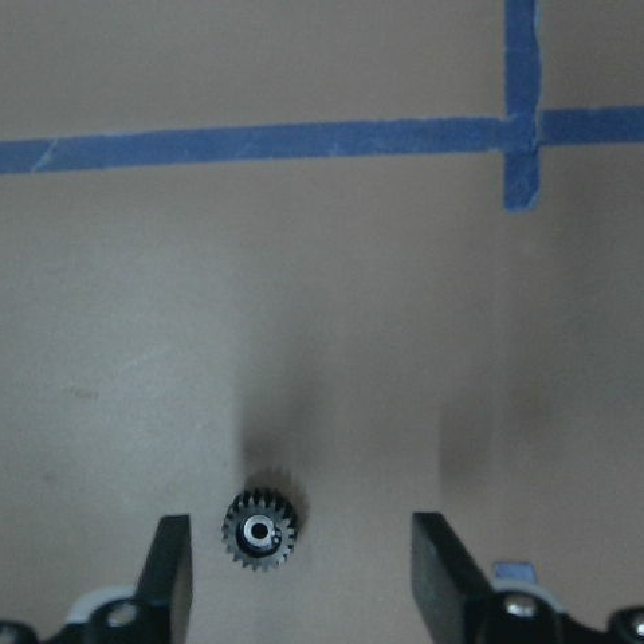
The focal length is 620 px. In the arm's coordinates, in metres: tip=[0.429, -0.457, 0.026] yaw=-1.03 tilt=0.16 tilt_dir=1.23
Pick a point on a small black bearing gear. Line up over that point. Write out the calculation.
Small black bearing gear: pixel (260, 522)
Spot straight below the gripper: (302, 516)
Gap right in the image ≈ -0.012 m
Gap up in the image ≈ -0.001 m
Image right, in the arm's axes = (cos(yaw), sin(yaw)) = (cos(-1.03), sin(-1.03)) = (0.515, -0.857)
Image up, in the arm's axes = (-sin(yaw), cos(yaw)) = (0.857, 0.515)
Move = gap right · image right + gap up · image up = -0.012 · (0.515, -0.857) + (-0.001) · (0.857, 0.515) = (-0.007, 0.010) m
New position = tip + move = (0.429, -0.457) + (-0.007, 0.010) = (0.422, -0.447) m
Length of the move = √((-0.007)² + 0.010²) = 0.012 m
Lined up before moving (within 0.02 m)? 0.012 < 0.02, so yes
